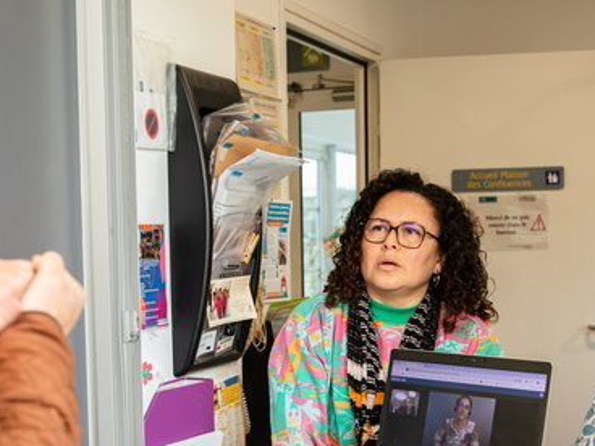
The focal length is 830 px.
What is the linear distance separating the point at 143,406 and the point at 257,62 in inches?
56.2

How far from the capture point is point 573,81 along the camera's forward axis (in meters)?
3.72

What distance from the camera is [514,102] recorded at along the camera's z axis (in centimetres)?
377

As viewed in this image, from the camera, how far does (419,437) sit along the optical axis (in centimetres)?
146

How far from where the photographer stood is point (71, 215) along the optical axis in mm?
1441

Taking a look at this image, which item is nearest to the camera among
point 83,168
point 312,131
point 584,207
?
point 83,168

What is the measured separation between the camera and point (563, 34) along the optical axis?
4.30m

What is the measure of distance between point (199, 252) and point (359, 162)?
7.80ft

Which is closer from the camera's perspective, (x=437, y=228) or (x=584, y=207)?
(x=437, y=228)

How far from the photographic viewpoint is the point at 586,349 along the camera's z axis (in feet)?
11.9

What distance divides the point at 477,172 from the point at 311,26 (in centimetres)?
112

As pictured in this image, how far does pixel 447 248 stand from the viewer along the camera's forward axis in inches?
72.3

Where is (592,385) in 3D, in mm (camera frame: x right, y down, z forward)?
(1250, 694, 3613)

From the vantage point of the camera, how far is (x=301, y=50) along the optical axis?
13.7 ft

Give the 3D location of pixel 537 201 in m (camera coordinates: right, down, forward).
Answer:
(1.05, -0.09, 3.75)

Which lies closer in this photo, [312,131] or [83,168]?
[83,168]

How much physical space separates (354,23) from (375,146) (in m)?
0.63

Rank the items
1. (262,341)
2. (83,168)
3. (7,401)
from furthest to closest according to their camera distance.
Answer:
(262,341) > (83,168) > (7,401)

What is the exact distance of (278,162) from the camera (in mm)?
1879

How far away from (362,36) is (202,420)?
234 cm

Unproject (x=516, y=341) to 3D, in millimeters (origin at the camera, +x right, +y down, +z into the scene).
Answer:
(966, 529, 3747)

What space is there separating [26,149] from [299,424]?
2.51 ft

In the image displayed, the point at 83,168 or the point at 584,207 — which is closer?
the point at 83,168
